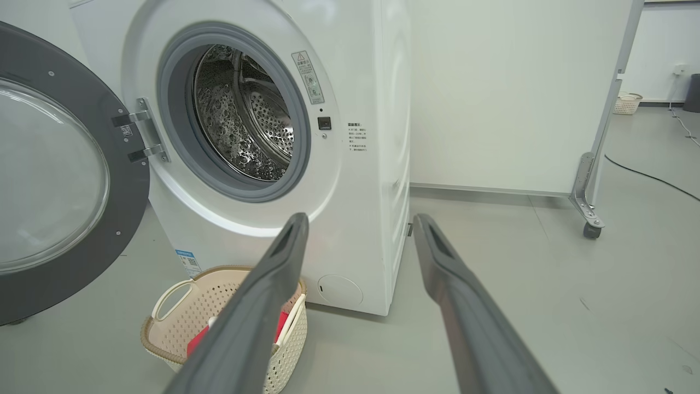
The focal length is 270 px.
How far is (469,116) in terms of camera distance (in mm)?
913

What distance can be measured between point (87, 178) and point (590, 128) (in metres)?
1.304

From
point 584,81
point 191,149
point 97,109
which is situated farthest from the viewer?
point 584,81

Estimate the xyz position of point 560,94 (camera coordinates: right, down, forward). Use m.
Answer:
(0.658, -0.359, 0.807)

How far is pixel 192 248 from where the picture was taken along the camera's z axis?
70.2 centimetres

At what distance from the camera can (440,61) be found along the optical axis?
0.856m

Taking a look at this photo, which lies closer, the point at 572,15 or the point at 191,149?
the point at 191,149

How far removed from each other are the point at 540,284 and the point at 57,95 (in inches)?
43.68

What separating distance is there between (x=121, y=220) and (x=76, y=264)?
0.105 m

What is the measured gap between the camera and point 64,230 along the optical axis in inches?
17.13

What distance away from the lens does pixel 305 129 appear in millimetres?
465

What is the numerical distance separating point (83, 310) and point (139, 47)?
755 millimetres

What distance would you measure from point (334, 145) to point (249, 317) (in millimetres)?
423

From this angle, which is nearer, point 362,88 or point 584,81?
point 362,88

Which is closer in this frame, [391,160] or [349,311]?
[391,160]

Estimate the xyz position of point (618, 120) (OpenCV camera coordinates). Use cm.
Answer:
(209.4, -70.2, 198.0)

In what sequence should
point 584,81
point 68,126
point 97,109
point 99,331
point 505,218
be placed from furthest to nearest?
point 505,218
point 584,81
point 99,331
point 97,109
point 68,126

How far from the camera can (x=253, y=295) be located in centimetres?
7.3

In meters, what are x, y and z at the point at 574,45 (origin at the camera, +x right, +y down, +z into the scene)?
(0.649, -0.473, 0.738)

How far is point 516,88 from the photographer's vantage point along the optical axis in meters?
0.835

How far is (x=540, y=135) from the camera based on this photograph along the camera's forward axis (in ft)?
2.889

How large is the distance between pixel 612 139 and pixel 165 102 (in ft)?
7.656

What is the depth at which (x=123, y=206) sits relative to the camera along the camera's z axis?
523 millimetres
